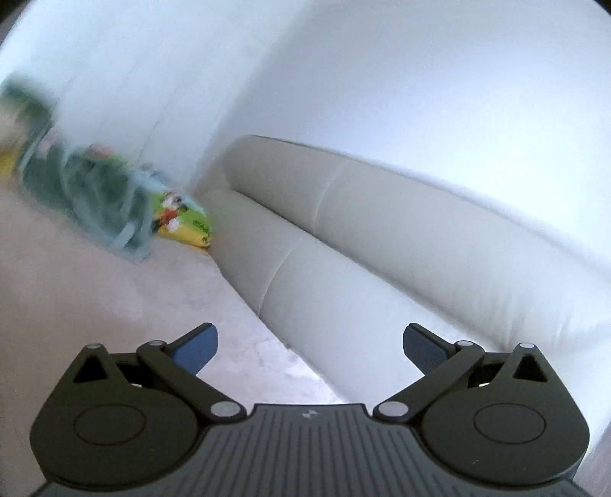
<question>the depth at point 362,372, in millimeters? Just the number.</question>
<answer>641</answer>
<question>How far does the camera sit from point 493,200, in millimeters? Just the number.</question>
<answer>644</answer>
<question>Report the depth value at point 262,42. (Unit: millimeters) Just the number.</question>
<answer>1581</answer>
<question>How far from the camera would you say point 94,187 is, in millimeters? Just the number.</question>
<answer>599</answer>
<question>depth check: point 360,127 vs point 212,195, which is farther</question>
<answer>point 212,195</answer>
